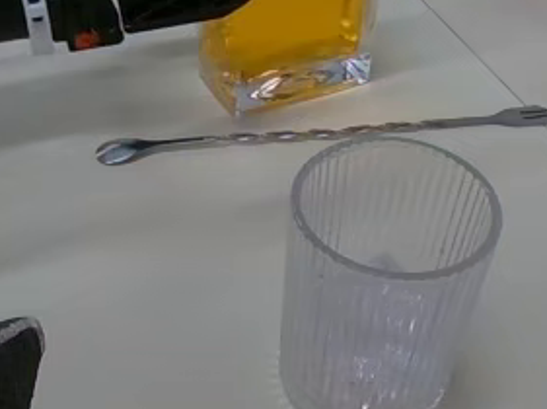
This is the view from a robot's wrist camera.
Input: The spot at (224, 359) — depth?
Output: 313 millimeters.
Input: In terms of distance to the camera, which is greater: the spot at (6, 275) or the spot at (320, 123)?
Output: The spot at (320, 123).
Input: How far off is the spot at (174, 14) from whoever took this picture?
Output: 371 millimeters.
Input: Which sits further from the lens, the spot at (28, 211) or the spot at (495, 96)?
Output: The spot at (495, 96).
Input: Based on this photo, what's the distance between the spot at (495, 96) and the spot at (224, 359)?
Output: 245 millimeters.
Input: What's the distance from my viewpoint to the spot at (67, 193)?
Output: 380 millimeters.
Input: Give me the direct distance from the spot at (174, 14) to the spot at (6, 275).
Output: 145 millimeters.
